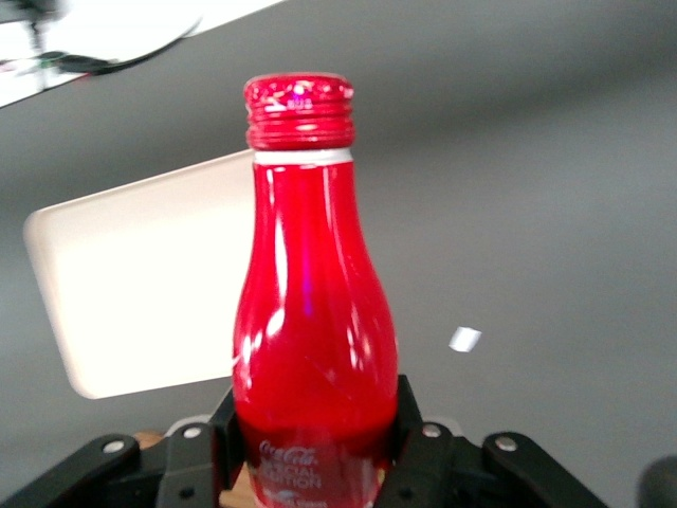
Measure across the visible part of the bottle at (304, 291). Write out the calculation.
Actual size ≈ 3.8 cm
Edges: (242, 291), (382, 291)
Apparent size = 382 − 242 = 140 px
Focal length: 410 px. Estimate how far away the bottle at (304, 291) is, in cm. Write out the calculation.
Depth = focal length × actual size ÷ apparent size = 410 × 3.8 ÷ 140 = 11.1 cm
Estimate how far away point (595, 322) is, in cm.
43.5
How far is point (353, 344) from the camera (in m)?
0.104
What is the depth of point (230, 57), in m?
0.468
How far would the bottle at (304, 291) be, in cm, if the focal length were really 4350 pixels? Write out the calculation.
Depth = focal length × actual size ÷ apparent size = 4350 × 3.8 ÷ 140 = 118.1 cm
